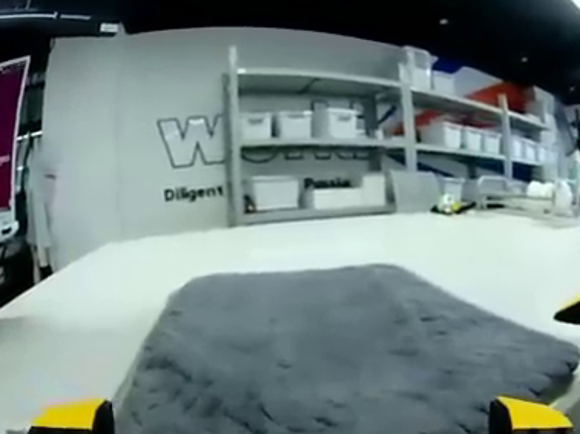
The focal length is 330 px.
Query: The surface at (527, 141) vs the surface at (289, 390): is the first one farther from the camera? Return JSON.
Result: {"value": true}
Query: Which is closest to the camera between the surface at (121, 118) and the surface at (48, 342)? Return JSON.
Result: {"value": "surface at (48, 342)"}
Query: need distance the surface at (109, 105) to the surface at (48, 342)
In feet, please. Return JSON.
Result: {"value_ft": 8.9}
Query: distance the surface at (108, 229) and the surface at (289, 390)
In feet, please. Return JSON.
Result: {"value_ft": 9.0}
